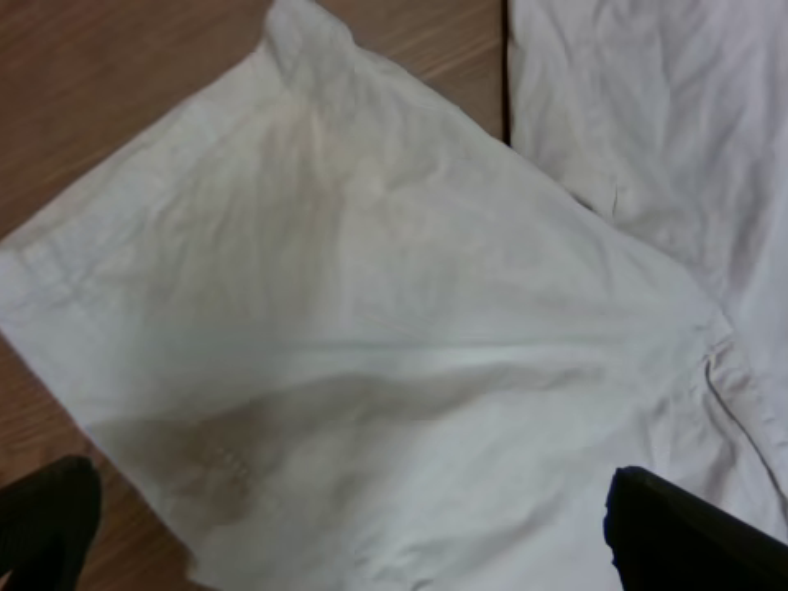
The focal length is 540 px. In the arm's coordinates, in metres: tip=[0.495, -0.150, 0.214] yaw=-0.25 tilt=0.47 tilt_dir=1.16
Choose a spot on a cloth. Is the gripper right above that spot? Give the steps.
Cloth: pixel (366, 352)
Going straight down, the gripper lands at: (324, 358)
Offset right in the picture ~ 0.024 m
Offset up in the picture ~ 0.004 m
Picture right, in the arm's axes = (cos(yaw), sin(yaw)) = (cos(-0.25), sin(-0.25)) = (0.969, -0.247)
Picture up, in the arm's axes = (-sin(yaw), cos(yaw)) = (0.247, 0.969)
Move = offset right * picture right + offset up * picture up = 0.024 * (0.969, -0.247) + 0.004 * (0.247, 0.969) = (0.024, -0.002) m
Target = tip + move = (0.495, -0.150) + (0.024, -0.002) = (0.519, -0.152) m
Distance to move = sqrt(0.024**2 + (-0.002)**2) = 0.024 m
Lined up (within 0.02 m)? 0.024 >= 0.02, so no
